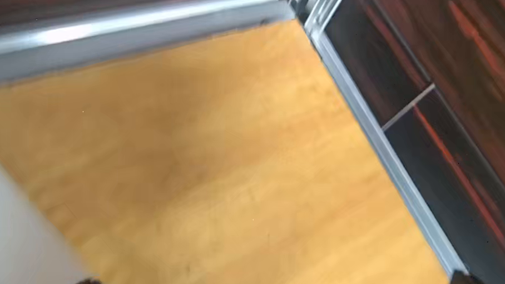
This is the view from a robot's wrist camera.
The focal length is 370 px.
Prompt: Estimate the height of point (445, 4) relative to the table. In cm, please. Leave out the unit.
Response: 9

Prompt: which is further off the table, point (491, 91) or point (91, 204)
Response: point (491, 91)

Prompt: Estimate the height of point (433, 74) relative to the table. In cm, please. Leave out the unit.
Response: 4

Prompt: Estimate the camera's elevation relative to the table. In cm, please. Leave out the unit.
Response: 22

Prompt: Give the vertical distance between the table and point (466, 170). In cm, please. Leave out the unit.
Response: 2

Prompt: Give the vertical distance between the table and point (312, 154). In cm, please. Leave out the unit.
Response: 0

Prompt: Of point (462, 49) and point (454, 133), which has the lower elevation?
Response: point (454, 133)

